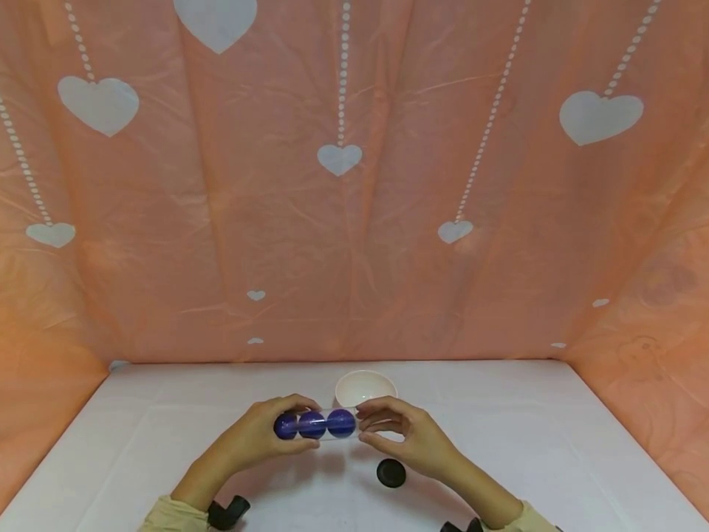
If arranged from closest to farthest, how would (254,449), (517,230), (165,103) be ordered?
1. (165,103)
2. (254,449)
3. (517,230)

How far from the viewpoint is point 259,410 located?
482 mm

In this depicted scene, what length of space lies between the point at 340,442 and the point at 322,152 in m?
0.516

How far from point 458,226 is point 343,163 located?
0.230 metres

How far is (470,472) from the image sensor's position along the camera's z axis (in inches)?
17.79

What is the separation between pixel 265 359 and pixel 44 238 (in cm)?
46.7

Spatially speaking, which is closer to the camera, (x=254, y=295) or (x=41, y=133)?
(x=41, y=133)

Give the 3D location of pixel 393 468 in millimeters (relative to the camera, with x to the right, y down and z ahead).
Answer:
(60, 355, 559)

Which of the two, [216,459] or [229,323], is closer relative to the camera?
[216,459]

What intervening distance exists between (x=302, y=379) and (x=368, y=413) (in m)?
0.253

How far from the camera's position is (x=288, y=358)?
0.759 metres

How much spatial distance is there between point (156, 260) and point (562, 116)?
61.7cm

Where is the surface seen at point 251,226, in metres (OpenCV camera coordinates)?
(-0.155, -0.066, 0.514)

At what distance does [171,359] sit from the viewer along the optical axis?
2.341 feet

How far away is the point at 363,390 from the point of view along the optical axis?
64.5 cm

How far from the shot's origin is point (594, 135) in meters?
0.477

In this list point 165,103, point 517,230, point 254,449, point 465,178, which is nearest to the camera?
point 165,103

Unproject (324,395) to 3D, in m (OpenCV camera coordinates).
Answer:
(-0.063, 0.292, 0.711)

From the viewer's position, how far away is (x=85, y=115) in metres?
0.393

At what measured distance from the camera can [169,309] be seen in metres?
0.603

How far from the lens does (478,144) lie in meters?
0.503

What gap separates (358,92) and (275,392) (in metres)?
0.617

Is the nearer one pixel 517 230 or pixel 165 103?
pixel 165 103
